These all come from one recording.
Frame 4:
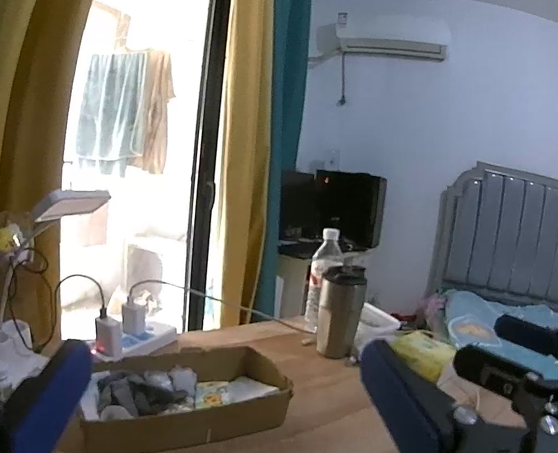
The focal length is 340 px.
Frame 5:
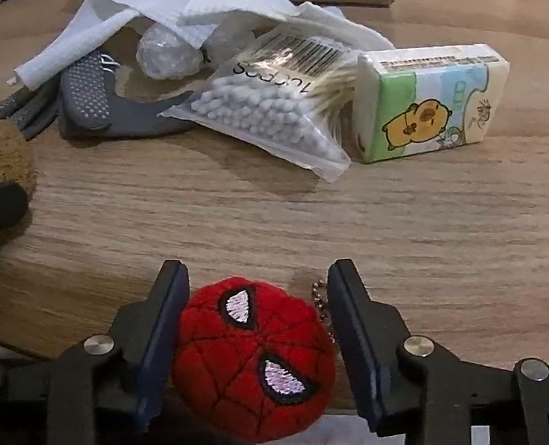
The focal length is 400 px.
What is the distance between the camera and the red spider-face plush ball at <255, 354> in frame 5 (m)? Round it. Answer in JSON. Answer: {"answer_m": 0.10}
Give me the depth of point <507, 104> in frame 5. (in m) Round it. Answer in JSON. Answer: {"answer_m": 0.19}
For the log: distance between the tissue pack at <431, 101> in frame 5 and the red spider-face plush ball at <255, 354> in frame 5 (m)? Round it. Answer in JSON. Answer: {"answer_m": 0.11}
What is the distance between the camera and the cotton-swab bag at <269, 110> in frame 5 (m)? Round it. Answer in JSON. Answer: {"answer_m": 0.16}
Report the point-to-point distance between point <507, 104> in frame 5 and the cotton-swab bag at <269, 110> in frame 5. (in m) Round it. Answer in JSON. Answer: {"answer_m": 0.14}
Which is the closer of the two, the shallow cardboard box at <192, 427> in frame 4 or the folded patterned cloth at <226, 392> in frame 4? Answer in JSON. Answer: {"answer": "shallow cardboard box"}
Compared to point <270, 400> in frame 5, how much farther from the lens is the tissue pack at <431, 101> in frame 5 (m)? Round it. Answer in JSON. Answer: {"answer_m": 0.05}
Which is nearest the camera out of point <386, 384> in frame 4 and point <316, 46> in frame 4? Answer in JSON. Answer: {"answer": "point <386, 384> in frame 4"}
